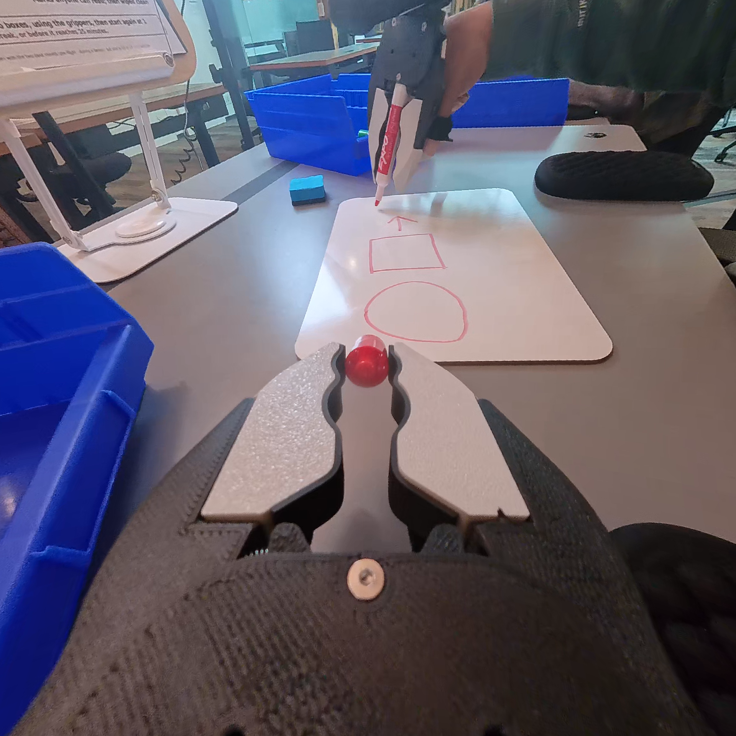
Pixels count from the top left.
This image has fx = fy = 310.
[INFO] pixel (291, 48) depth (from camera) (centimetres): 413.1
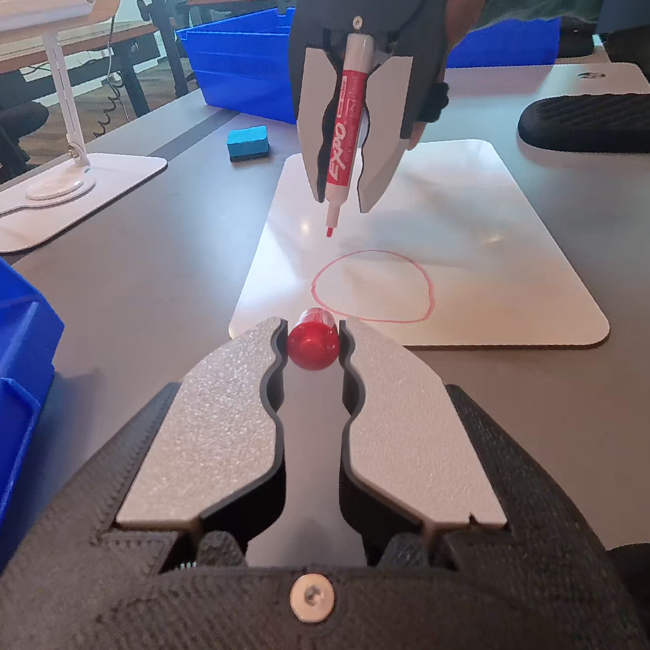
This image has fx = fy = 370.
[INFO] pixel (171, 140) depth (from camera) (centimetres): 54.9
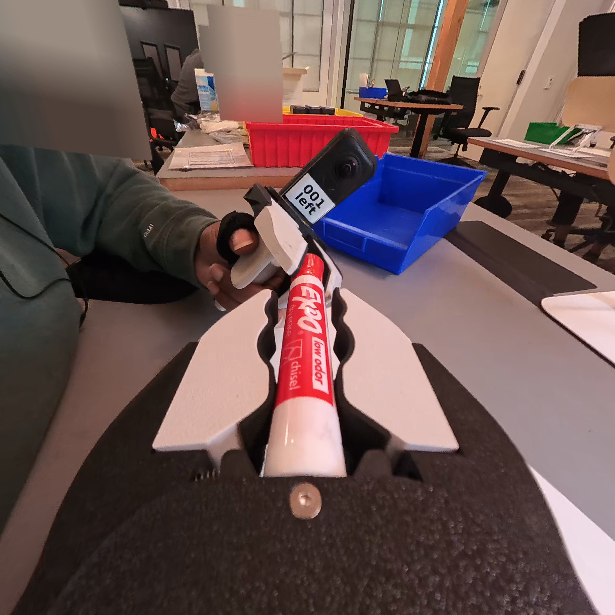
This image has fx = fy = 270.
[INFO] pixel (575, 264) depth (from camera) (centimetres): 46.0
